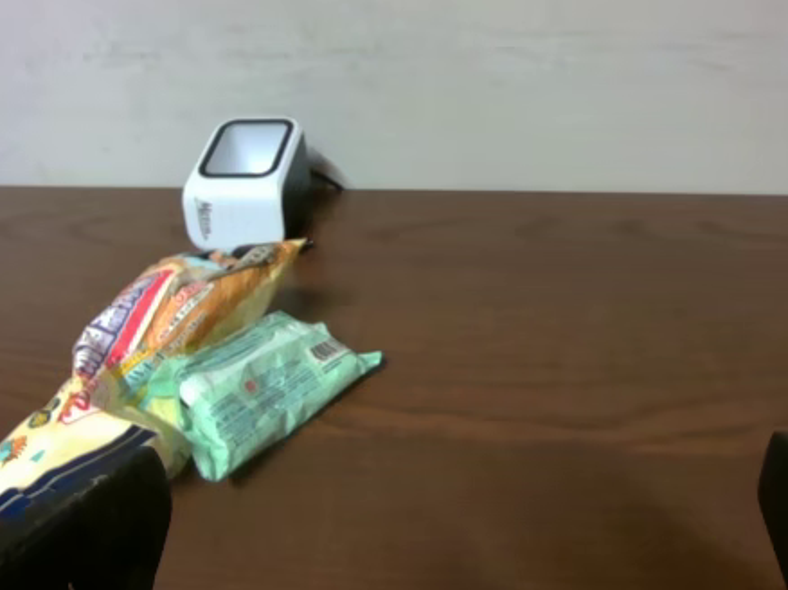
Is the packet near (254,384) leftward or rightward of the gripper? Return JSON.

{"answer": "left"}

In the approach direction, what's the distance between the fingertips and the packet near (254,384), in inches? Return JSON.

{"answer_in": 7.4}

